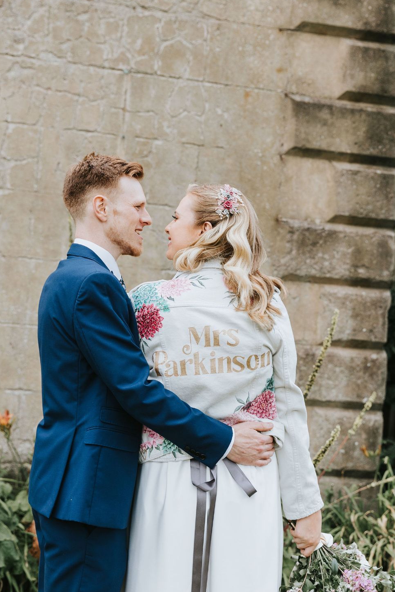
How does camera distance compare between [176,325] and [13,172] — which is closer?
[176,325]

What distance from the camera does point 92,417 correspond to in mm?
2139

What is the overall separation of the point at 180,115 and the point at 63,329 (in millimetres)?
2870

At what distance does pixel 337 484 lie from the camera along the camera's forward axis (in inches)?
185

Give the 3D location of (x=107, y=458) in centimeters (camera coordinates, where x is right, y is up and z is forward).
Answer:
(-26, -48, 211)

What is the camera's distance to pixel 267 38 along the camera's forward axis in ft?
15.8

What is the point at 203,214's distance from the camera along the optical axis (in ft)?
7.71

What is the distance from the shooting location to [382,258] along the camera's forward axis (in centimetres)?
482

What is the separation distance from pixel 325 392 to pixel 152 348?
270cm

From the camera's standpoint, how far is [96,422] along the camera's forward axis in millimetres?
2130

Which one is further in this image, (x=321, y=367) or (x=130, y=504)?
(x=321, y=367)

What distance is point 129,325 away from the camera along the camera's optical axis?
222 cm

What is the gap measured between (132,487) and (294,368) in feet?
2.12

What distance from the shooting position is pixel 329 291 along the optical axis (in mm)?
4774

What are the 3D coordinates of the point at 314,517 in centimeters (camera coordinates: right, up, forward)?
(37, -71, 230)

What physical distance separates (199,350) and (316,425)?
2721 mm

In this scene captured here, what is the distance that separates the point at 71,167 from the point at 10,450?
2574mm

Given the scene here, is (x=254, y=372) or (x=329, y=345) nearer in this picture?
(x=254, y=372)

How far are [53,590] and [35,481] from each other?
321 mm

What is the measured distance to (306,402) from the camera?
4.65 m

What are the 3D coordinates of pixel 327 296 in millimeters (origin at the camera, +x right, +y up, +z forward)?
(854, -5, 4773)
